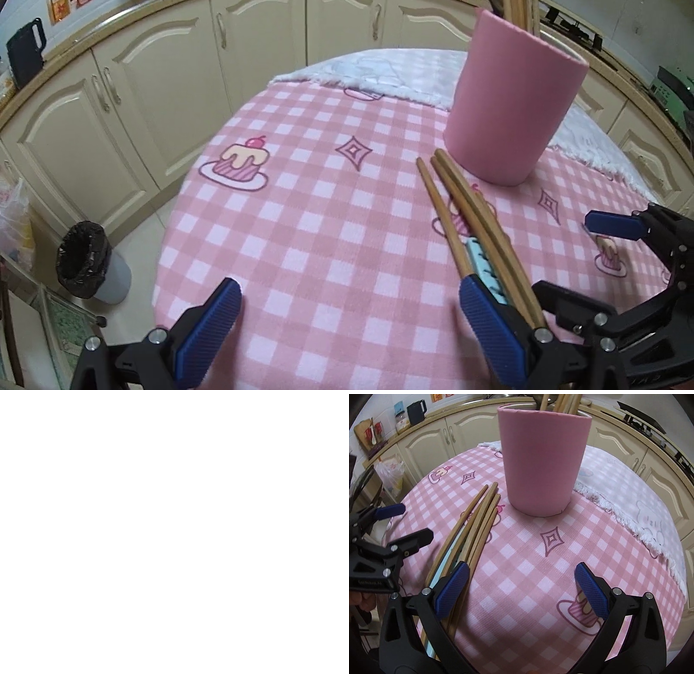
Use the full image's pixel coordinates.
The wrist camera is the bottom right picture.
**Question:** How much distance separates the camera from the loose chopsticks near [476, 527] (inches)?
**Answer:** 5.4

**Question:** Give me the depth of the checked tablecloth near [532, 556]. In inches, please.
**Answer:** 4.9

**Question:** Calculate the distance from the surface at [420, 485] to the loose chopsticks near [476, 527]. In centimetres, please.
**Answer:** 17.5

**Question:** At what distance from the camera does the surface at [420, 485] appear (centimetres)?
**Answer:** 19.1

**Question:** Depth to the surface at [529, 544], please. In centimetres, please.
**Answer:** 13.2

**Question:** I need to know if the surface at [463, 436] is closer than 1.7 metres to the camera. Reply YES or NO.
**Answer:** YES

